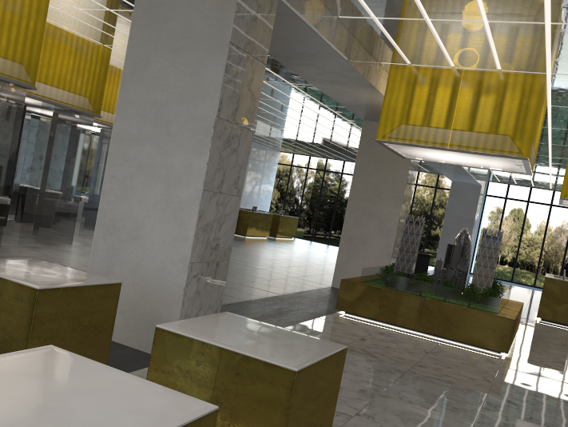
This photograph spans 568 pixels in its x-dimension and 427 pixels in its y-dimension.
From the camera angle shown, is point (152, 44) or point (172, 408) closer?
point (172, 408)

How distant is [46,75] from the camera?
16909 millimetres

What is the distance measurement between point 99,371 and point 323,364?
248 centimetres

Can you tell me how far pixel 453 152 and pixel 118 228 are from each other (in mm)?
9215

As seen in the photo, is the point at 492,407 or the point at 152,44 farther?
the point at 492,407

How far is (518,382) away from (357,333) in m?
2.98

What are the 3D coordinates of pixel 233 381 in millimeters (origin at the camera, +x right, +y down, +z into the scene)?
(-416, 1358, 5592)

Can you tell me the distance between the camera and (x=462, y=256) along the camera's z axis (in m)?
20.1

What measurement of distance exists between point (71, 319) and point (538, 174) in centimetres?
3345

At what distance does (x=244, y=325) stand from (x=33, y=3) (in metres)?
10.3

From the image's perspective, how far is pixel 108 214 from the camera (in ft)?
31.6

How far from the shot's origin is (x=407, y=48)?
14722 mm

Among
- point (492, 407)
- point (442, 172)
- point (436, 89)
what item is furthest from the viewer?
point (442, 172)

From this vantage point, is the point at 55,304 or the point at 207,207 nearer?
the point at 55,304

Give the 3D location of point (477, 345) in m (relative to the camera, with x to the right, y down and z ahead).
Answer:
(3.99, 2.81, 15.97)

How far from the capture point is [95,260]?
966 cm

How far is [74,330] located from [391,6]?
7.90m

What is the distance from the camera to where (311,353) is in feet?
20.2

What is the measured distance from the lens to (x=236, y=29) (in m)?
9.22

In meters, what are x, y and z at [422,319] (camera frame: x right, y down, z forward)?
(2.95, 2.36, 16.33)

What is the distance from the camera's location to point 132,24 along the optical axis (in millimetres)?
9631

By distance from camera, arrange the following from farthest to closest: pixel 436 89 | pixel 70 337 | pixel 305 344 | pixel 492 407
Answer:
pixel 436 89
pixel 492 407
pixel 70 337
pixel 305 344

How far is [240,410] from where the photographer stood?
5564 millimetres
